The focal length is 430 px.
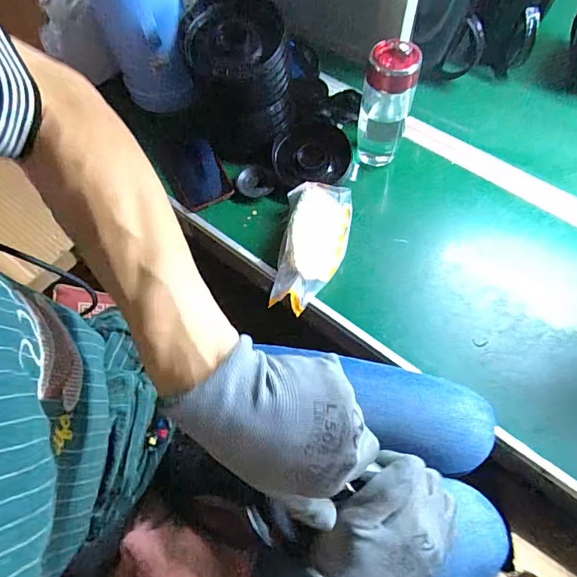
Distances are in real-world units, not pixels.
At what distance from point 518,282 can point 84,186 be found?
0.56 m

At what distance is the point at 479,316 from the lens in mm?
577

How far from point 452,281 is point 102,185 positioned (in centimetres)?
48.8

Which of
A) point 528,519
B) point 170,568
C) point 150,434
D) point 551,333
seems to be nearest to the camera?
point 170,568

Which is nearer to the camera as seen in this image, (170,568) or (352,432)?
(352,432)

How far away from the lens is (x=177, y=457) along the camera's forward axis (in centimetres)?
41.4

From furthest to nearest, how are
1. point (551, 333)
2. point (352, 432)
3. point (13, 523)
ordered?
point (551, 333) > point (352, 432) > point (13, 523)

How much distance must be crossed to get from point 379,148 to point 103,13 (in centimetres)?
46.7

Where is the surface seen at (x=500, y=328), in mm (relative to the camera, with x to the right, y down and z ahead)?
(278, 53, 569)

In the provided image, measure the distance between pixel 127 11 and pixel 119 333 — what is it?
487 mm

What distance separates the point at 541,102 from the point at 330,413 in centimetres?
79.3

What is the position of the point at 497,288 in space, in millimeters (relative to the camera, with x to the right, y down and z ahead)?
(287, 1, 596)

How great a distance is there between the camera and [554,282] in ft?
1.97

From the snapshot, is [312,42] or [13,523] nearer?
[13,523]

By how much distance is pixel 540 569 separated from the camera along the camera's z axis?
479mm

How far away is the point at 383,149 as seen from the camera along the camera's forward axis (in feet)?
2.27

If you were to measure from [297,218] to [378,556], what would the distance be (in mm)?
407

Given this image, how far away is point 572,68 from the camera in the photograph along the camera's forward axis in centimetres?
76.8

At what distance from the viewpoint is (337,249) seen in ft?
1.92

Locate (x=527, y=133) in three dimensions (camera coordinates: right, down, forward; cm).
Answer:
(41.4, -27.0, 75.1)

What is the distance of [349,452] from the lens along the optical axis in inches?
9.78

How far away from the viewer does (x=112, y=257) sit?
24.8 centimetres

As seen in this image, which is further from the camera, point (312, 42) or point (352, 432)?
point (312, 42)
